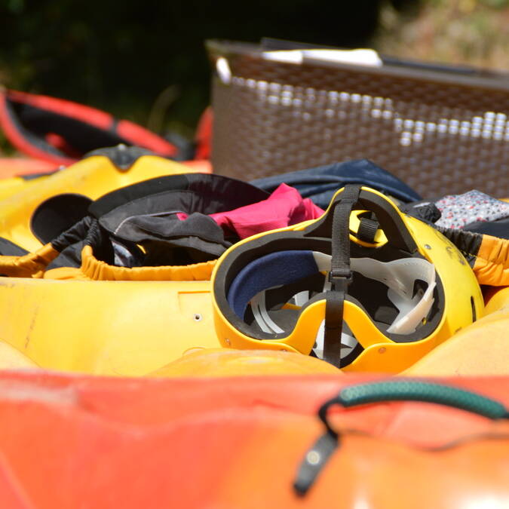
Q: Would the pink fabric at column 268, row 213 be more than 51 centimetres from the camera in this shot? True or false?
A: true
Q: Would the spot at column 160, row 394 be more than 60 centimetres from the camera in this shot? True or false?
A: true
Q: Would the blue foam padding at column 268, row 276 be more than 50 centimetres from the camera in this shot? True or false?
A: true
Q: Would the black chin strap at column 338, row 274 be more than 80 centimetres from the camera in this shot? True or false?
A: true
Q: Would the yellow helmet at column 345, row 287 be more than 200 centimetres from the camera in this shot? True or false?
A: false
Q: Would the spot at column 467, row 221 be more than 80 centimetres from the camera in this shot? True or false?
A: true
